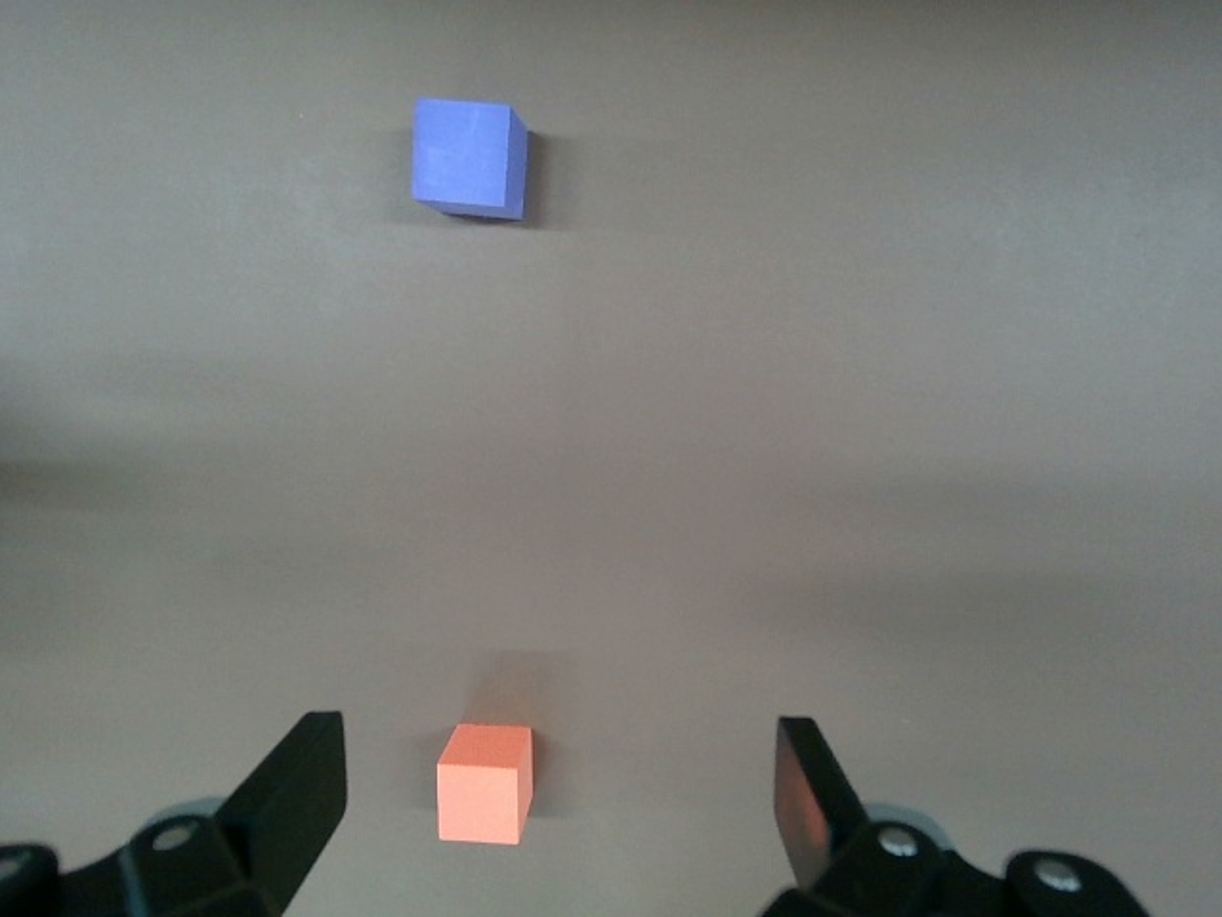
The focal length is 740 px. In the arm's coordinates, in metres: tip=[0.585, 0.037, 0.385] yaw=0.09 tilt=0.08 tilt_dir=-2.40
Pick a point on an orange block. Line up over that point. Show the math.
Orange block: at (485, 768)
Spot straight below the gripper: (630, 455)
Offset right in the image ≈ -0.107 m
Offset up in the image ≈ -0.224 m
Image right, in the arm's axes = (cos(yaw), sin(yaw)) = (cos(0.09), sin(0.09)) = (0.996, 0.090)
Image up, in the arm's axes = (-sin(yaw), cos(yaw)) = (-0.090, 0.996)
Move = offset right × image right + offset up × image up = -0.107 × (0.996, 0.090) + (-0.224) × (-0.090, 0.996) = (-0.086, -0.233) m
Goal = tip + move = (0.585, 0.037) + (-0.086, -0.233) = (0.499, -0.196) m
Length of the move = √((-0.086)² + (-0.233)²) = 0.248 m
Already lined up (within 0.02 m)? 0.248 ≥ 0.02, so no
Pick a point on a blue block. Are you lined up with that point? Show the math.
Blue block: at (468, 144)
Spot straight below the gripper: (630, 455)
Offset right in the image ≈ -0.093 m
Offset up in the image ≈ 0.204 m
Image right, in the arm's axes = (cos(yaw), sin(yaw)) = (cos(0.09), sin(0.09)) = (0.996, 0.090)
Image up, in the arm's axes = (-sin(yaw), cos(yaw)) = (-0.090, 0.996)
Move = offset right × image right + offset up × image up = -0.093 × (0.996, 0.090) + 0.204 × (-0.090, 0.996) = (-0.111, 0.195) m
Goal = tip + move = (0.585, 0.037) + (-0.111, 0.195) = (0.474, 0.232) m
Length of the move = √((-0.111)² + 0.195²) = 0.224 m
Lined up (within 0.02 m)? 0.224 ≥ 0.02, so no
